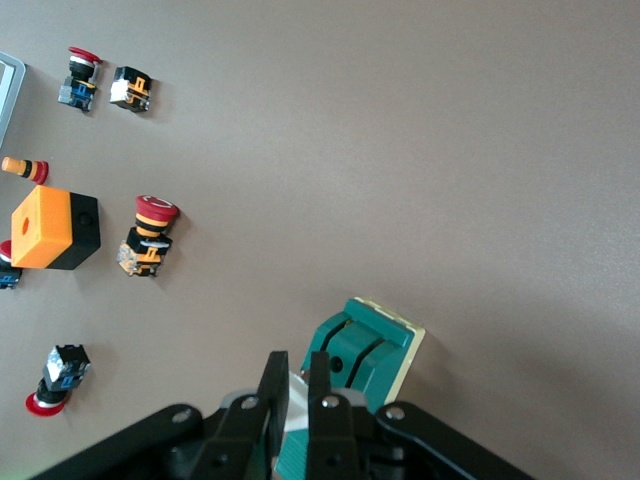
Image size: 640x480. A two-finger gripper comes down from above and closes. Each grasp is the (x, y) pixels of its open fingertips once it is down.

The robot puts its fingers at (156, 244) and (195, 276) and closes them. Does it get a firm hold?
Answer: No

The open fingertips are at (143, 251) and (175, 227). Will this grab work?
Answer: No

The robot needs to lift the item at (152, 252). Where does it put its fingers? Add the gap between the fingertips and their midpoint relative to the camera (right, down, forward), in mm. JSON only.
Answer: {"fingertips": [[141, 280], [169, 196]], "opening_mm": 90, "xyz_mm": [-167, -3, 385]}

